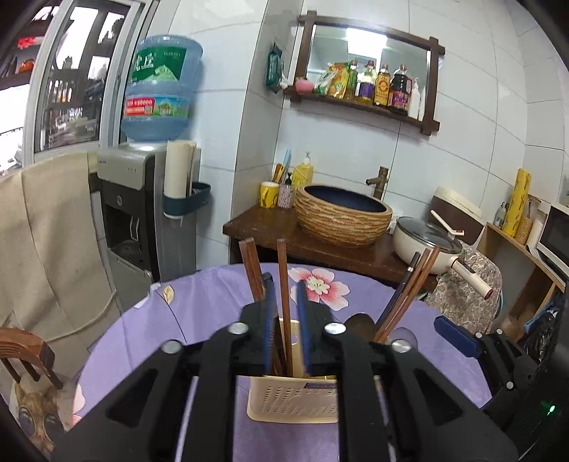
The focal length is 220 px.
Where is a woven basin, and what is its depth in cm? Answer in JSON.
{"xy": [343, 217], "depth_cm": 66.9}
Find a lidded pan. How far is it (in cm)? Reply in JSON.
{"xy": [426, 242], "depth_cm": 59.2}
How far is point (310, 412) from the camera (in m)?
0.19
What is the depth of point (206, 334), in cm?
32.8
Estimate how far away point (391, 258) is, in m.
0.72
